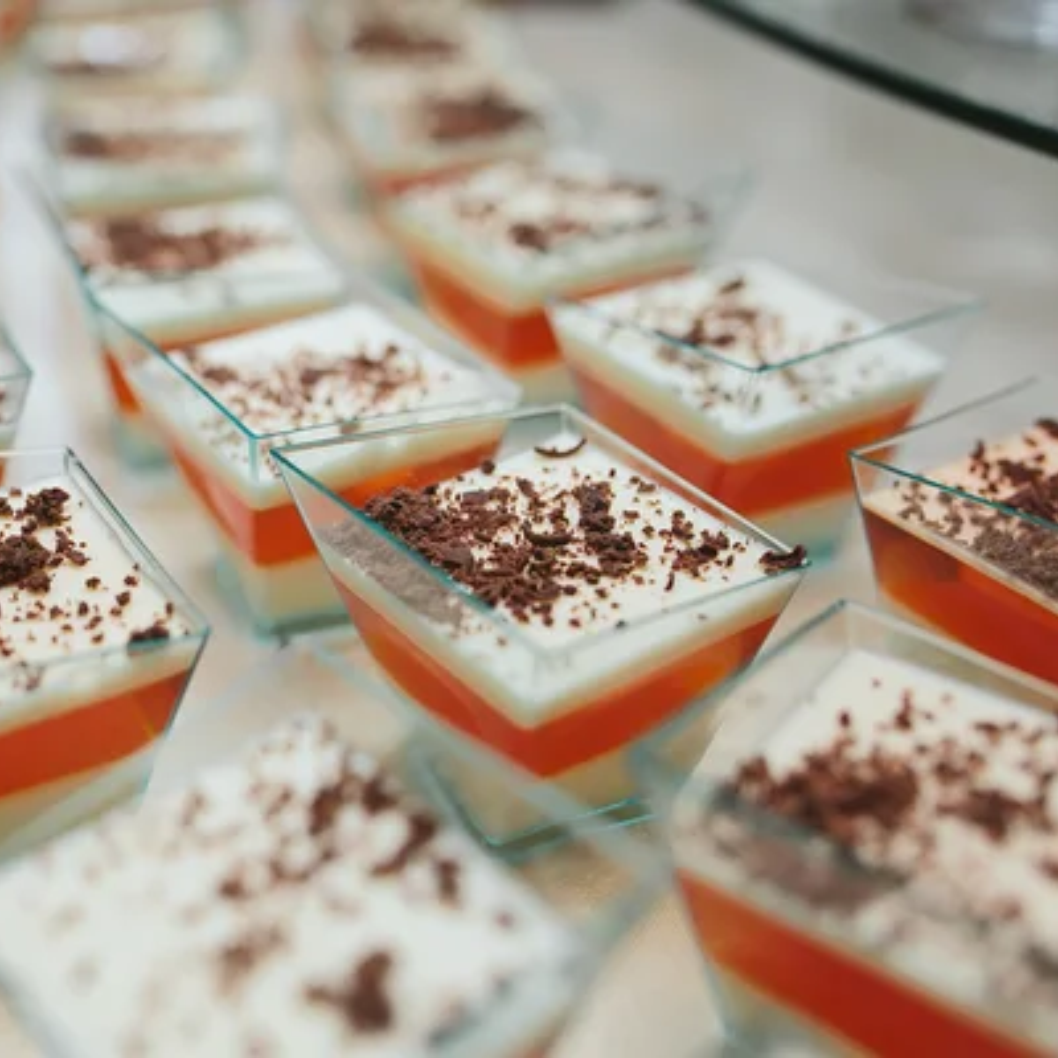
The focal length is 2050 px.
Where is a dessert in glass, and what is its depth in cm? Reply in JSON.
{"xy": [543, 593], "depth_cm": 29.1}
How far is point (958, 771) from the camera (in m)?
0.262
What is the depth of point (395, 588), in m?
0.292
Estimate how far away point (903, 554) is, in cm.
31.8
